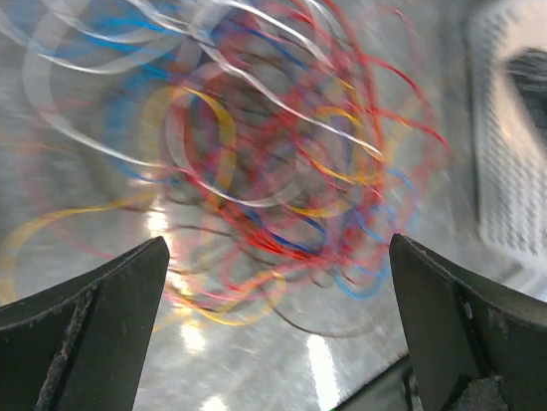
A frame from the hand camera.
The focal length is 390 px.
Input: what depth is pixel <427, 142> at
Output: I'd say 41.3 cm.
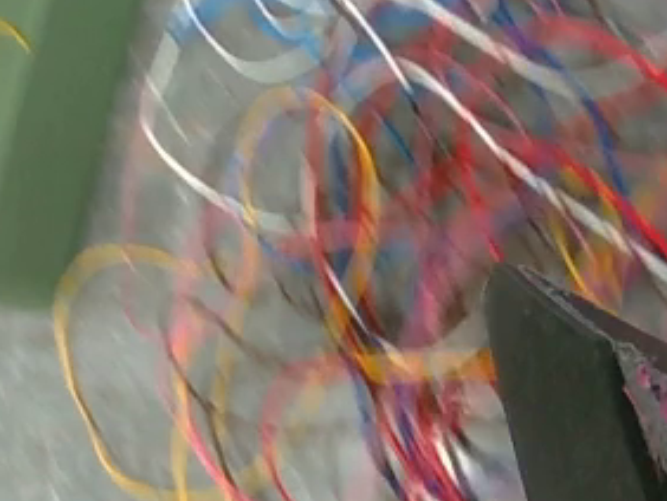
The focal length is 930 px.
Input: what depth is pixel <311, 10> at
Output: I'd say 36.7 cm.
